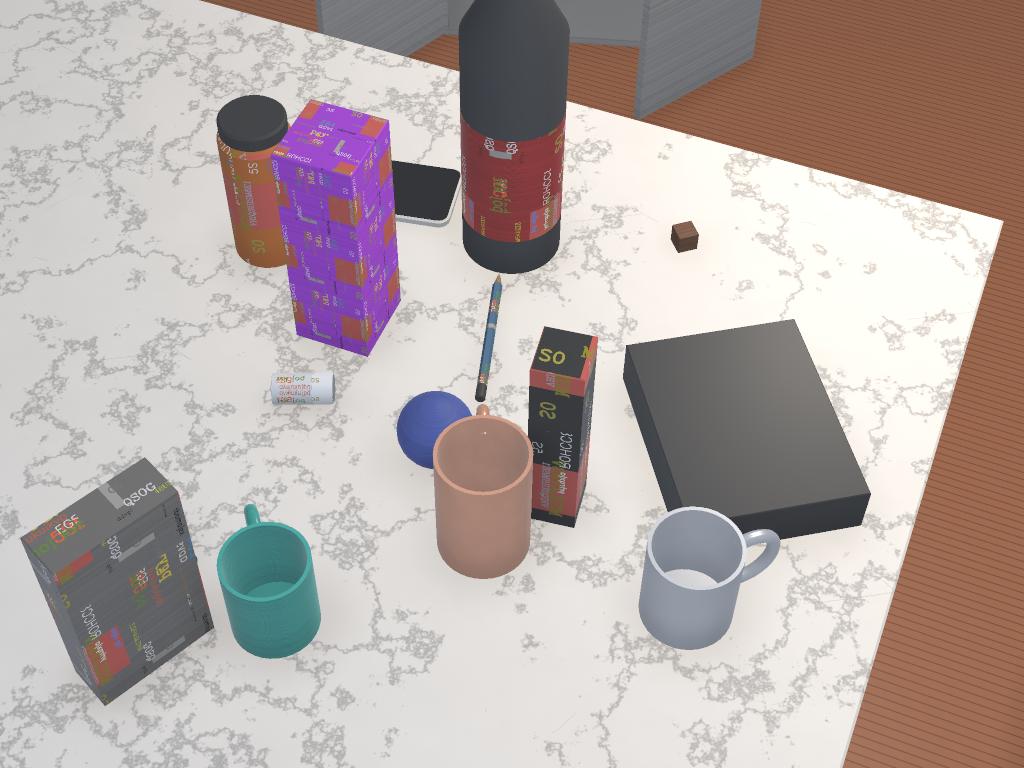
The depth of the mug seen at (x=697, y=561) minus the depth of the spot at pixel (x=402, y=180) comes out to -27 centimetres.
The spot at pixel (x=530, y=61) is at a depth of 120 centimetres.
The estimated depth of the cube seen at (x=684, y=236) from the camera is 139 centimetres.
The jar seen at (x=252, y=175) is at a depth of 129 centimetres.
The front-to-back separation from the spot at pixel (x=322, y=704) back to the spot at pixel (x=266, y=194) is 20 centimetres.
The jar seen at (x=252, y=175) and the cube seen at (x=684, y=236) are 38 centimetres apart.
